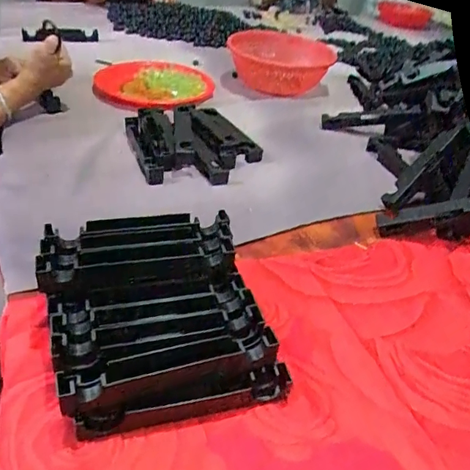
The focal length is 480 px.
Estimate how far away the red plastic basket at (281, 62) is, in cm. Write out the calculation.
Edges: (226, 42), (336, 61)
True size: about 27.3 cm
Size in the image = sqrt((336 - 226)^2 + (61 - 42)^2) = 112 px
Depth = focal length * true size / size in the image = 480 * 27.3 / 112 = 117.0 cm
